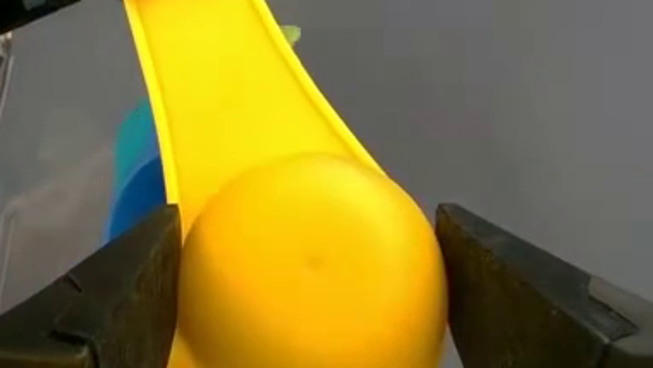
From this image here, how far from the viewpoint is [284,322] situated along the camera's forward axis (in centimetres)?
9.3

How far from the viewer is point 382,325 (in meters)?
0.094

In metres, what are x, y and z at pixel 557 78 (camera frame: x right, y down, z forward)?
(0.095, -0.044, 0.238)

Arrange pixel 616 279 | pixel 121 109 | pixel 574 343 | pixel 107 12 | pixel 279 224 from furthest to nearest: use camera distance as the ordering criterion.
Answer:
pixel 107 12, pixel 121 109, pixel 616 279, pixel 279 224, pixel 574 343

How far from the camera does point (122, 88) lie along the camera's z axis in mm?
411

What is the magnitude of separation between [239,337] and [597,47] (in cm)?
20.4

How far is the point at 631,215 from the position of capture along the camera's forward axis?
0.668 ft

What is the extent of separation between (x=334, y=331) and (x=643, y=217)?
0.152 meters

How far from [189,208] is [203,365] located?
0.029 meters

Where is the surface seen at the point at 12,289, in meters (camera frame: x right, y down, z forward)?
(-0.214, 0.073, 0.367)

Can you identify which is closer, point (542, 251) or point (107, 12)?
point (542, 251)

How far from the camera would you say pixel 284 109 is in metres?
0.115

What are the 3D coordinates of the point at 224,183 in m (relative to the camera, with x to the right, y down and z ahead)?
(-0.021, 0.000, 0.111)

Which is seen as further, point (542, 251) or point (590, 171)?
point (590, 171)

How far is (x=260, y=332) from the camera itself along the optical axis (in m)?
0.093

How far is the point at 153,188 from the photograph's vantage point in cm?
23.7

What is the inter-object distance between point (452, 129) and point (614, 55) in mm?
68

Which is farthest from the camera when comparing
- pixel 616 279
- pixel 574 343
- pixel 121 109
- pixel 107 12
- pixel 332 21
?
pixel 107 12

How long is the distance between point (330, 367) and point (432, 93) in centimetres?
19.4

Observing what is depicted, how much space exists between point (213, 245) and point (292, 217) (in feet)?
0.047

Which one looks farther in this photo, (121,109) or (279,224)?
(121,109)

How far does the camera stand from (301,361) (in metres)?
0.092

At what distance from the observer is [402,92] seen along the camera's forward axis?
0.901 ft
